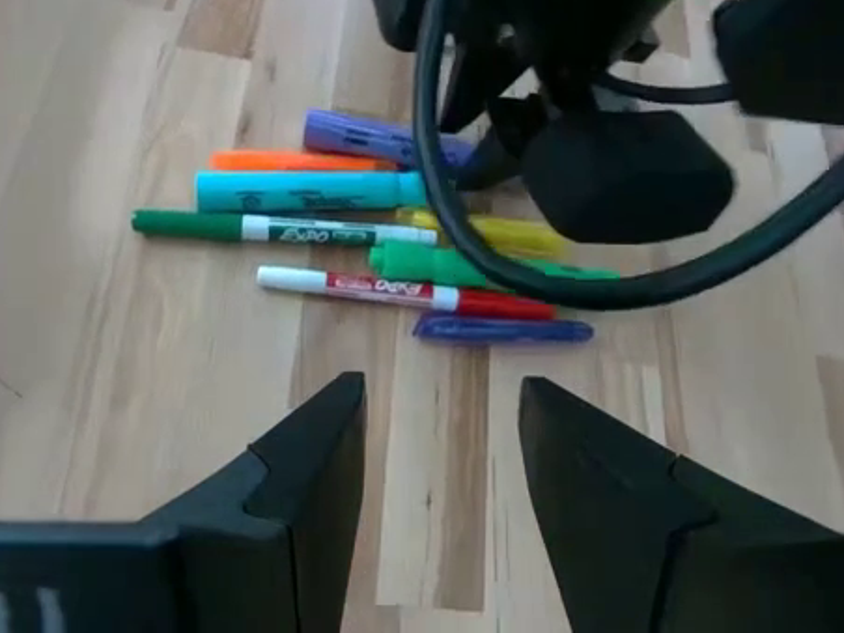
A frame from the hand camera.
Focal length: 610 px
Would a 100 mm advance of the TCP along its approach vector fall short of the purple marker near column 344, row 135?
=> Yes.
Forward distance along the approach axis, fingertips to the teal marker near column 232, row 191?
=> 174 mm.
Find how much the purple marker near column 344, row 135 is above or below the end effector axis, per the wrist camera.
=> Up: 31 mm.
With depth held fixed, what translation aligns the gripper with the teal marker near column 232, row 191?
=> Left: 85 mm, up: 10 mm.
The green marker near column 157, row 223 - right of the hand or not?
=> No.
